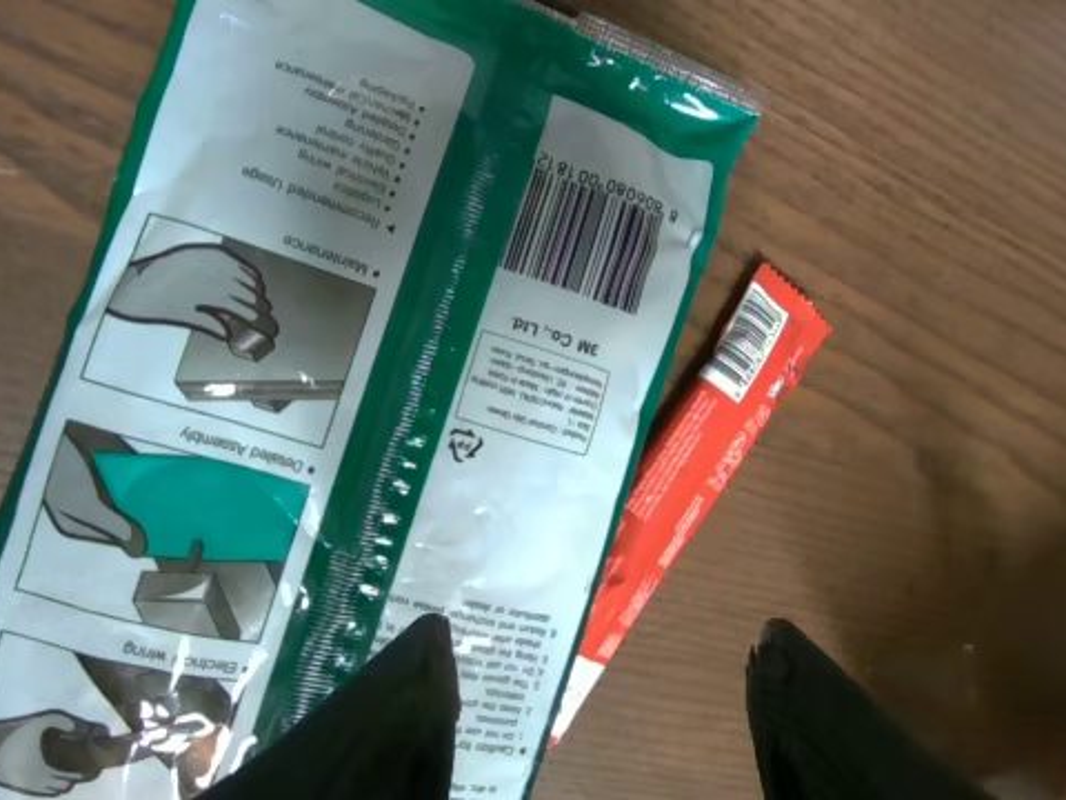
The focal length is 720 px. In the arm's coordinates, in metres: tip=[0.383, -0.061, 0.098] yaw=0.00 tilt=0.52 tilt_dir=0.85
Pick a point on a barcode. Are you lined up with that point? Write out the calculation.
Barcode: pixel (585, 234)
Going straight down, the gripper lands at: (465, 511)
Offset right in the picture ≈ 0.030 m
Offset up in the picture ≈ 0.069 m
Picture right, in the arm's axes = (cos(yaw), sin(yaw)) = (cos(0.00), sin(0.00)) = (1.000, 0.000)
Picture up, in the arm's axes = (-sin(yaw), cos(yaw)) = (0.000, 1.000)
Move = offset right × picture right + offset up × picture up = 0.030 × (1.000, 0.000) + 0.069 × (0.000, 1.000) = (0.030, 0.069) m
Target = tip + move = (0.383, -0.061) + (0.030, 0.069) = (0.413, 0.008) m
Length of the move = √(0.030² + 0.069²) = 0.075 m
Lined up (within 0.02 m)? 0.075 ≥ 0.02, so no
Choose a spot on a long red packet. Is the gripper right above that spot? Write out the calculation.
Long red packet: pixel (778, 332)
Going straight down, the gripper lands at: (465, 511)
Offset right in the picture ≈ 0.094 m
Offset up in the picture ≈ 0.046 m
Picture right, in the arm's axes = (cos(yaw), sin(yaw)) = (cos(0.00), sin(0.00)) = (1.000, 0.000)
Picture up, in the arm's axes = (-sin(yaw), cos(yaw)) = (0.000, 1.000)
Move = offset right × picture right + offset up × picture up = 0.094 × (1.000, 0.000) + 0.046 × (0.000, 1.000) = (0.094, 0.046) m
Target = tip + move = (0.383, -0.061) + (0.094, 0.046) = (0.477, -0.015) m
Length of the move = √(0.094² + 0.046²) = 0.105 m
Lined up (within 0.02 m)? 0.105 ≥ 0.02, so no
